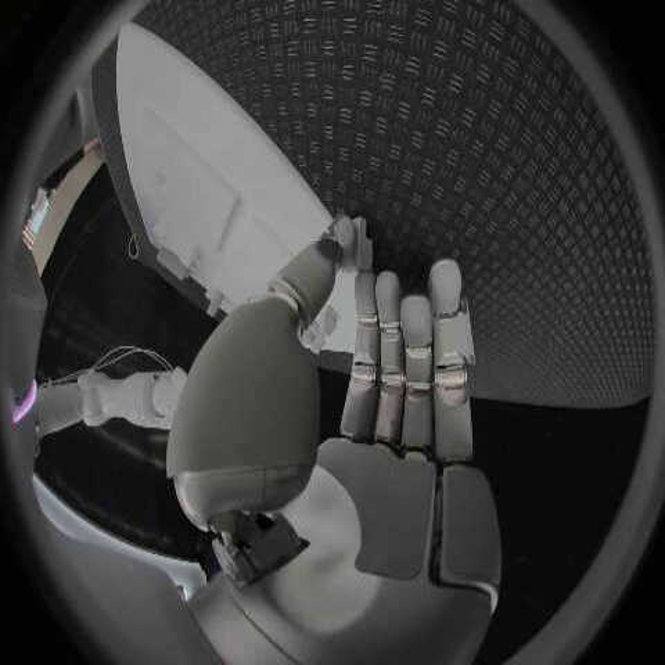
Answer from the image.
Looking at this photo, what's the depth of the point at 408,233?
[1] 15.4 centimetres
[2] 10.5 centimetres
2
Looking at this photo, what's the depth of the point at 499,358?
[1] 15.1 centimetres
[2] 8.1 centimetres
1
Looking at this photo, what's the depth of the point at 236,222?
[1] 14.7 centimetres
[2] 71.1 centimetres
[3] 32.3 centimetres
1
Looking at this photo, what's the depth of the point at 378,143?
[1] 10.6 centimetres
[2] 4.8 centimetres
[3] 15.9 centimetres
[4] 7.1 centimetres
4
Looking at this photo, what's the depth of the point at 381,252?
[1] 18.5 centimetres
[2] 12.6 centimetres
2
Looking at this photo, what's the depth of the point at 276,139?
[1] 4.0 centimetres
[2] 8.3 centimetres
2
